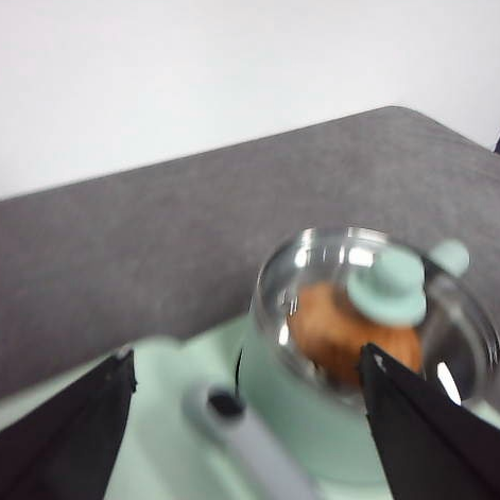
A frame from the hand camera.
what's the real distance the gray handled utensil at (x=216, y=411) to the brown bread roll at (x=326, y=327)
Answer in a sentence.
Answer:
I get 8.9 centimetres.
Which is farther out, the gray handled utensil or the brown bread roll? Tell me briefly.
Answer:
Looks like the brown bread roll.
